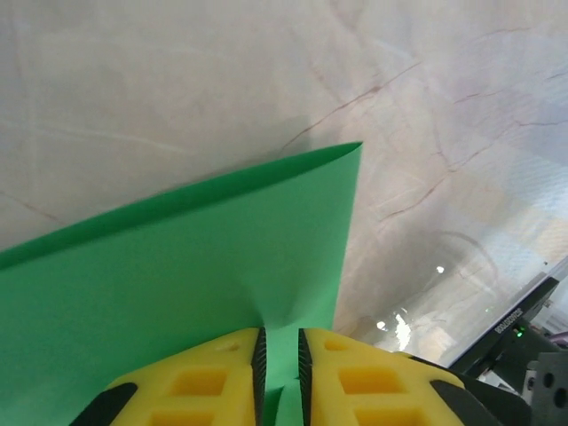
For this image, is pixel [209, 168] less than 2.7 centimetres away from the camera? no
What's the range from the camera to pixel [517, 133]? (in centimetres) 13.4 centimetres
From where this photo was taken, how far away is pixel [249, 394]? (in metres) 0.065 metres
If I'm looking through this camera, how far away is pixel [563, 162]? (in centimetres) 19.1 centimetres
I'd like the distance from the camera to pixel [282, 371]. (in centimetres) 11.9 centimetres
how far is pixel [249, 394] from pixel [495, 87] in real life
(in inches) 4.4 inches
